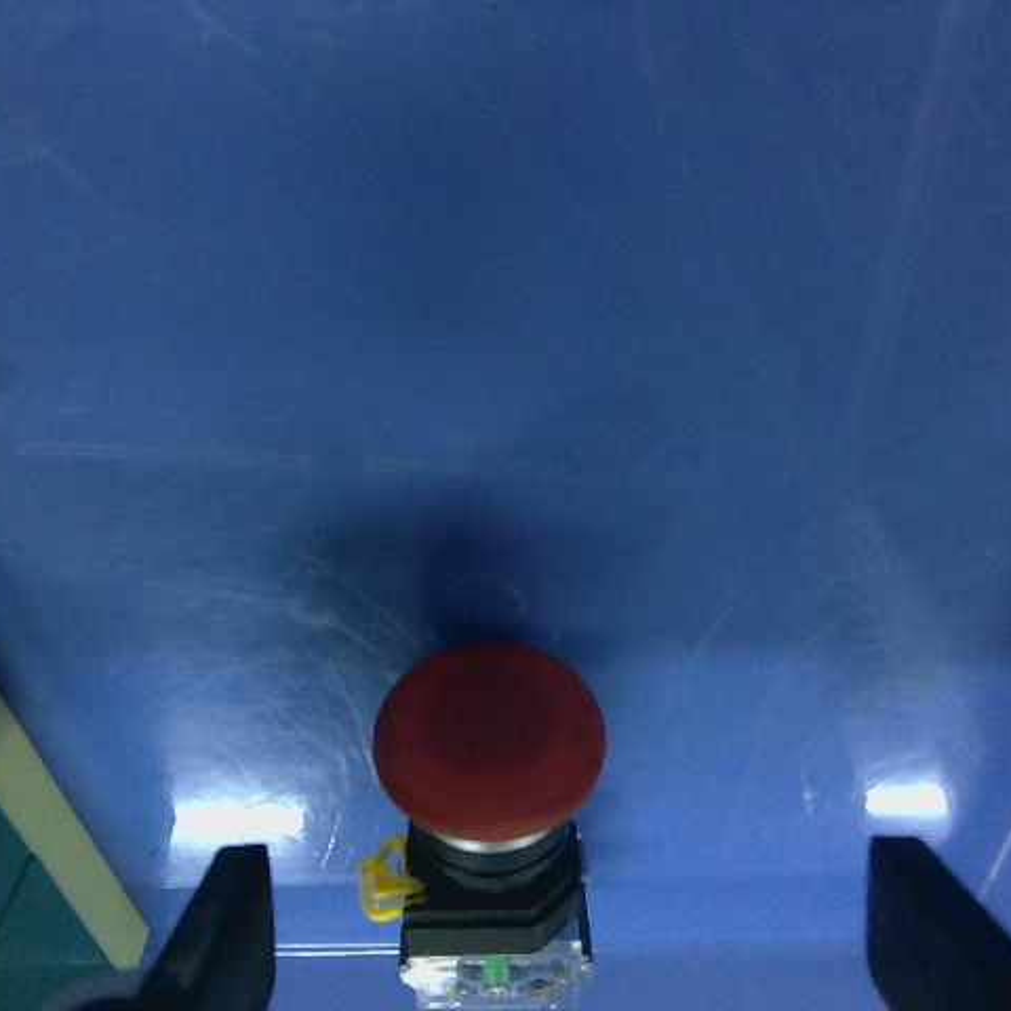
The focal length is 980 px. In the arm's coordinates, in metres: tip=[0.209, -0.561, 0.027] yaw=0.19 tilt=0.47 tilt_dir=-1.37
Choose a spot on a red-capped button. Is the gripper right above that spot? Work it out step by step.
Red-capped button: at (491, 736)
Spot straight below the gripper: (560, 846)
Gap right in the picture ≈ -0.011 m
Gap up in the picture ≈ 0.019 m
Picture right, in the arm's axes = (cos(yaw), sin(yaw)) = (cos(0.19), sin(0.19)) = (0.982, 0.189)
Picture up, in the arm's axes = (-sin(yaw), cos(yaw)) = (-0.189, 0.982)
Move = gap right · picture right + gap up · picture up = -0.011 · (0.982, 0.189) + 0.019 · (-0.189, 0.982) = (-0.014, 0.017) m
Goal = tip + move = (0.209, -0.561) + (-0.014, 0.017) = (0.195, -0.544) m
Distance to move = √((-0.014)² + 0.017²) = 0.022 m
Lined up (within 0.02 m)? 0.022 ≥ 0.02, so no
